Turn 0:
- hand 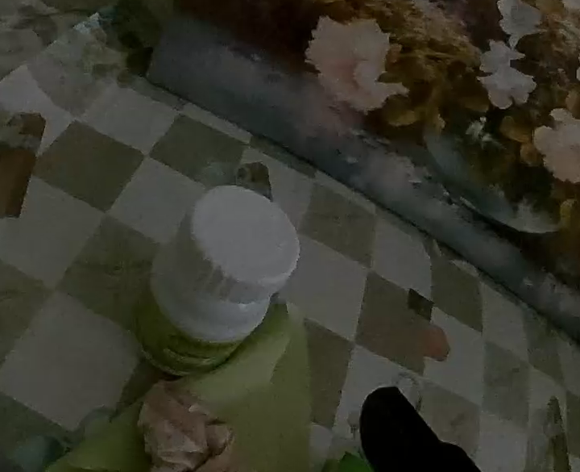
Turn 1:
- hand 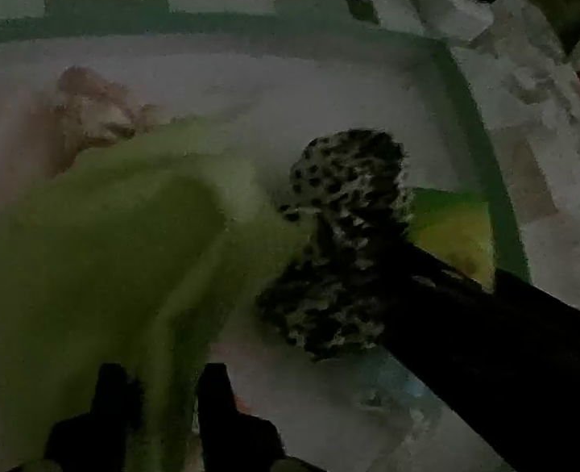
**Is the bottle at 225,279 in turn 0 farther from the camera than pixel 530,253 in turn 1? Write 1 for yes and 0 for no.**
0

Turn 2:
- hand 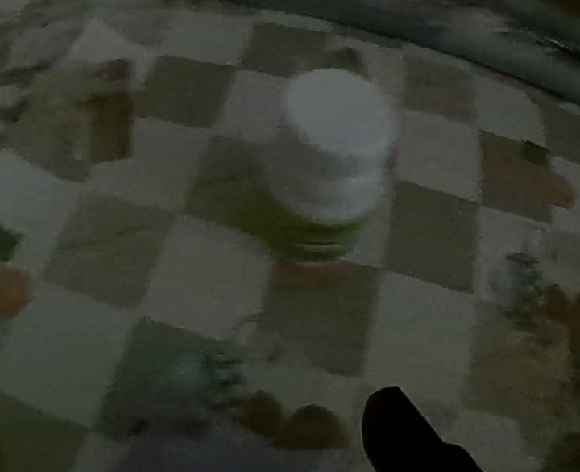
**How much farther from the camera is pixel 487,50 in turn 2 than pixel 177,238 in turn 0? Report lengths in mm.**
182 mm

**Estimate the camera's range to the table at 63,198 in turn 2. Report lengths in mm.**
288 mm

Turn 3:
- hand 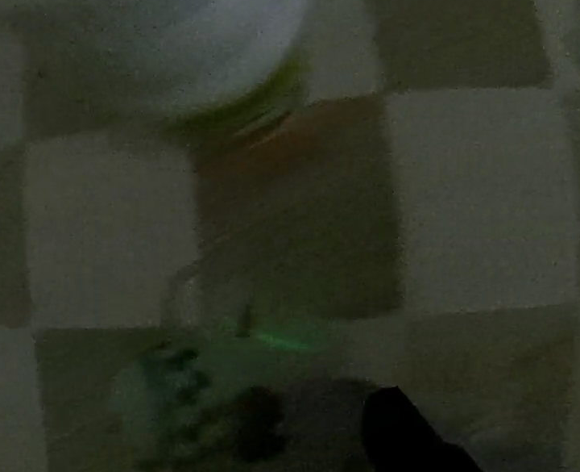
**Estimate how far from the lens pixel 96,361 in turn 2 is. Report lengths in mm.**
245 mm

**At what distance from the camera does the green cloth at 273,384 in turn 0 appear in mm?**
294 mm

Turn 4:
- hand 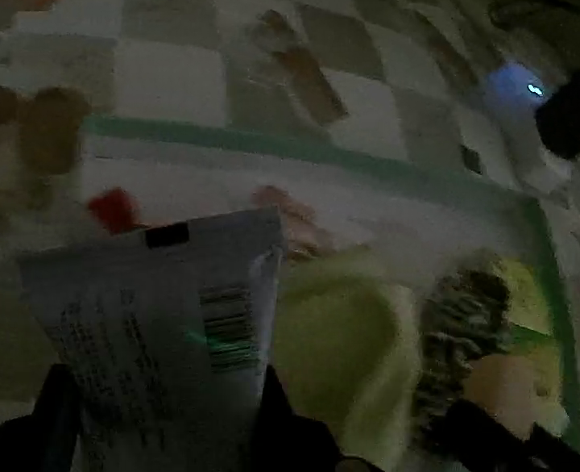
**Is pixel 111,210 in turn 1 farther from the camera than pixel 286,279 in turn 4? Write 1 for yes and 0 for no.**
0

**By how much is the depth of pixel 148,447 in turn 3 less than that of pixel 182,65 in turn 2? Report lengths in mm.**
226 mm

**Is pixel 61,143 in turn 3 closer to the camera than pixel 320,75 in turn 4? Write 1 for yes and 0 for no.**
1

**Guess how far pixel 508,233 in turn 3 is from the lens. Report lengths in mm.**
129 mm

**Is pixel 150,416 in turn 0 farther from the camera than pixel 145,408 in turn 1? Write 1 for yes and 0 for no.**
1

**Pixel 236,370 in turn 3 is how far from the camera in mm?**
135 mm

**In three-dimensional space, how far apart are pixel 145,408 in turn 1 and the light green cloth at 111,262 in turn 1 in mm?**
42 mm

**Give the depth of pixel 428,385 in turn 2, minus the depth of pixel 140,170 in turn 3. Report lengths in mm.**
127 mm

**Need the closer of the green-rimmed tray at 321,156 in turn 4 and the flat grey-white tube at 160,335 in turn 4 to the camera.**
the flat grey-white tube

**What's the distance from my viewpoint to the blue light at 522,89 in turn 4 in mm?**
408 mm

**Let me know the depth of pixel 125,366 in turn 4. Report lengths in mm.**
93 mm

